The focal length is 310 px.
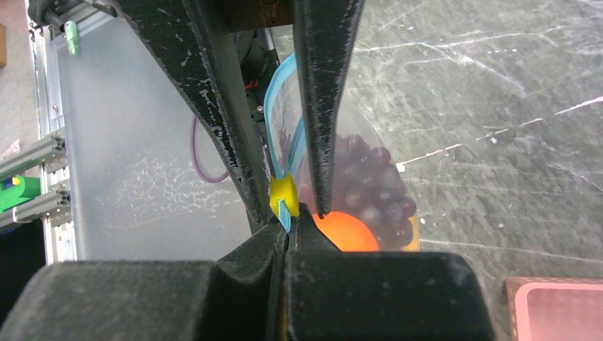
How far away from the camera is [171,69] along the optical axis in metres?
0.079

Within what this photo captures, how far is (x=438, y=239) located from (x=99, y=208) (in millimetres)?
619

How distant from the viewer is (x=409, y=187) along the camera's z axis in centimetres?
43.3

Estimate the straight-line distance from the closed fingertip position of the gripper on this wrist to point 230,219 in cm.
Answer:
38.4

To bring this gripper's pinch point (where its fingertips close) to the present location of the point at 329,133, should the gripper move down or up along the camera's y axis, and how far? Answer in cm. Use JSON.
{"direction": "up", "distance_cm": 2.9}

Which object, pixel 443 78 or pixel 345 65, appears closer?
pixel 345 65

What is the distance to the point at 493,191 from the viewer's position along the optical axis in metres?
0.400

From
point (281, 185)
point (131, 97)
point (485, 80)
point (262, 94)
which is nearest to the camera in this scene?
point (281, 185)

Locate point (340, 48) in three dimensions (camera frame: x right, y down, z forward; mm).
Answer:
(9, -31, 80)

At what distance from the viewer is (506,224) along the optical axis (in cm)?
39.0

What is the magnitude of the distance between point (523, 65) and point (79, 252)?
2.719ft

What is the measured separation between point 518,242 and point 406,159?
17.3 centimetres

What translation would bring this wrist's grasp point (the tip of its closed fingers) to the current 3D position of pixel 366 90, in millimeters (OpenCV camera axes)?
(97, -139, 323)

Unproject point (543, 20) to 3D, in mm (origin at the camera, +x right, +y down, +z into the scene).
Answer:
(318, -199, 410)

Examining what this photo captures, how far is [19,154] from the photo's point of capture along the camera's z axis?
663 millimetres

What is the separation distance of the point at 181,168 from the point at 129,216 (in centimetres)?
14.4

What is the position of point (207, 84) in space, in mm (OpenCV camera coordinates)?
(-27, -23, 83)

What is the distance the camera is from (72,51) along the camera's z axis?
67.5 centimetres

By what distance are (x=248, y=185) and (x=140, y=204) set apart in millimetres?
554

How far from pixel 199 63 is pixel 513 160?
1.430ft

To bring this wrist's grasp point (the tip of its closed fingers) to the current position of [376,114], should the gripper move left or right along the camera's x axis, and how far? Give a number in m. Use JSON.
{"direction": "right", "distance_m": 0.110}

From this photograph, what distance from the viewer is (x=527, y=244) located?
1.247 ft

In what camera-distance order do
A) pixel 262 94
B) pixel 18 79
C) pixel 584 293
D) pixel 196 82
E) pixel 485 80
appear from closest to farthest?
pixel 196 82
pixel 584 293
pixel 485 80
pixel 262 94
pixel 18 79

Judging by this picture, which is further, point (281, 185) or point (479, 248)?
point (479, 248)

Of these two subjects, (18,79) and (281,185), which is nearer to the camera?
(281,185)

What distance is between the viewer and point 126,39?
64.4cm

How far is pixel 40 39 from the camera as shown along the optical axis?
0.737 m
